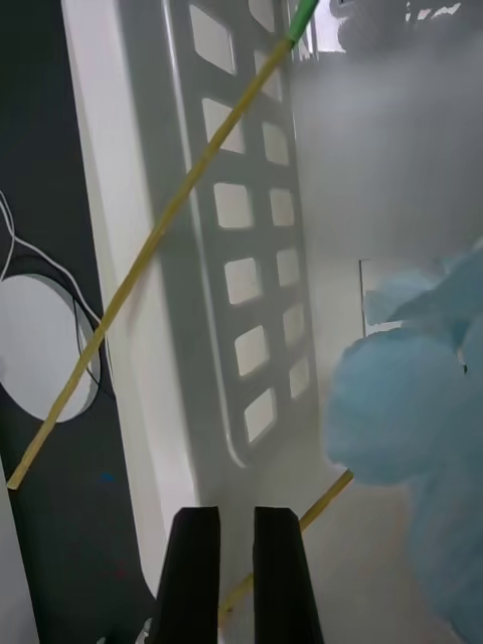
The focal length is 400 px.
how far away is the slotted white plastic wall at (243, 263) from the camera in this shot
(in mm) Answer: 133 mm
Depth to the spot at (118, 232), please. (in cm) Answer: 10.3 cm
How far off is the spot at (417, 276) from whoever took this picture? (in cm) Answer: 17.1 cm
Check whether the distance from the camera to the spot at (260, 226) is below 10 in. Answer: yes
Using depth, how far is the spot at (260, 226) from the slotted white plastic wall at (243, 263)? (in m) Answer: 0.019 m
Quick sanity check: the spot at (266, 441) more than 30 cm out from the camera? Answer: no
